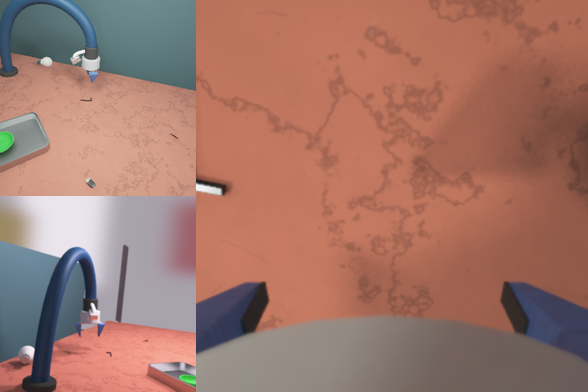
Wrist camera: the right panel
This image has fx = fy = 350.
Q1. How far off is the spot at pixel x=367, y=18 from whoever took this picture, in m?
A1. About 0.142 m.

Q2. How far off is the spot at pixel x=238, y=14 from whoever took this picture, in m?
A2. About 0.143 m.

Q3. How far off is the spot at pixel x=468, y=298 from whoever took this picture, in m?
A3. About 0.182 m.

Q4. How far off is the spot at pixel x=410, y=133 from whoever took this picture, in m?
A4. About 0.155 m.

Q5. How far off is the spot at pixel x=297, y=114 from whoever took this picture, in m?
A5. About 0.154 m.

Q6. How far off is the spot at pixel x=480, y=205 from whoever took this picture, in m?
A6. About 0.164 m.

